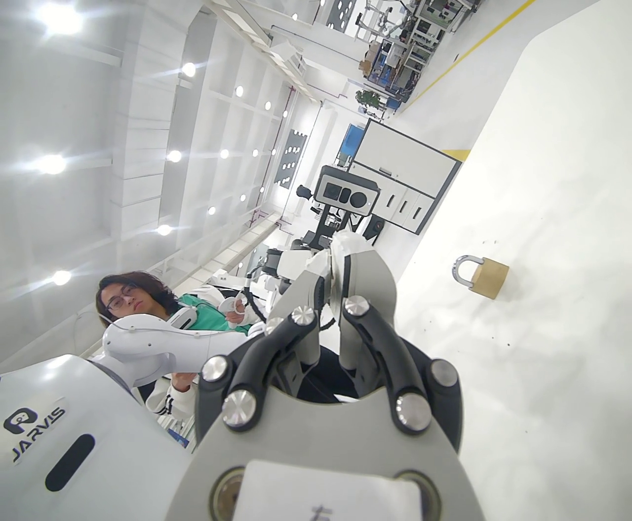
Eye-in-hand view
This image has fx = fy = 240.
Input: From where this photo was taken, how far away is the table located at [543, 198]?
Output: 266 mm
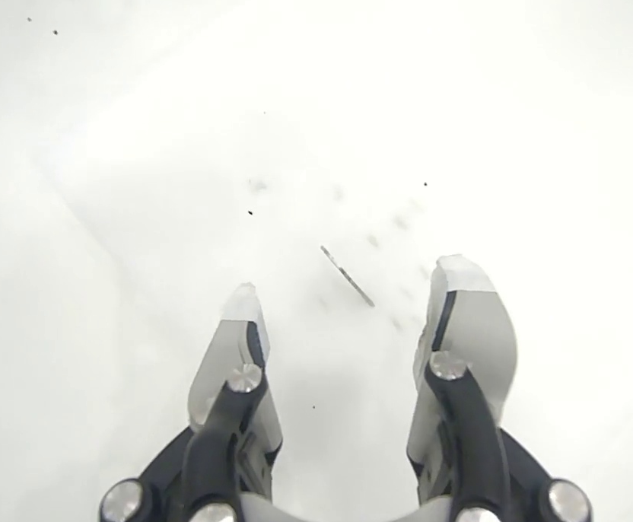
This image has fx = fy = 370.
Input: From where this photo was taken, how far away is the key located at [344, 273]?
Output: 182 mm
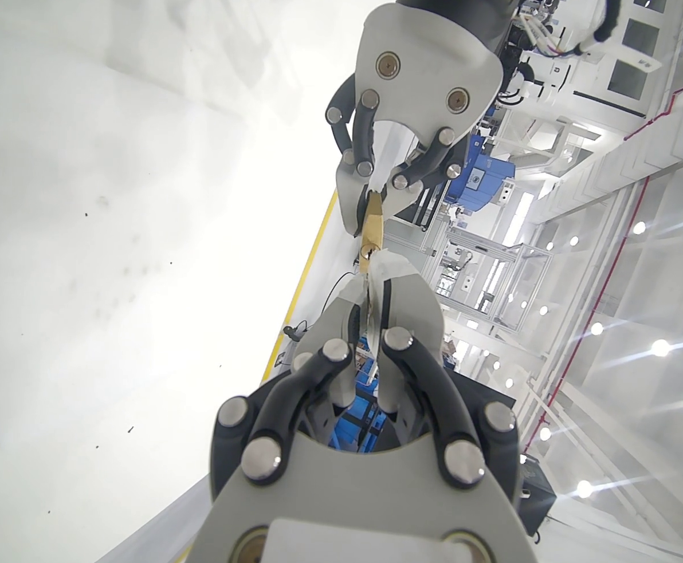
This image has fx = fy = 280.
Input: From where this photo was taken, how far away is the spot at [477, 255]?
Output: 3139 mm
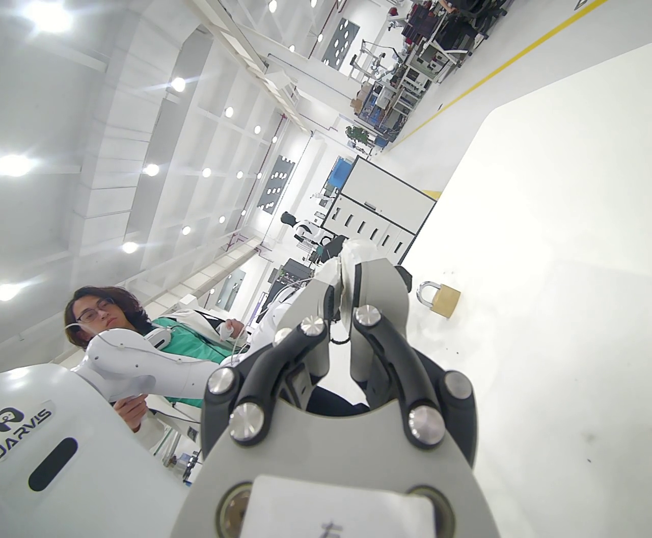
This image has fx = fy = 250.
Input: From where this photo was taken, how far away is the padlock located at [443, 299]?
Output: 370 mm
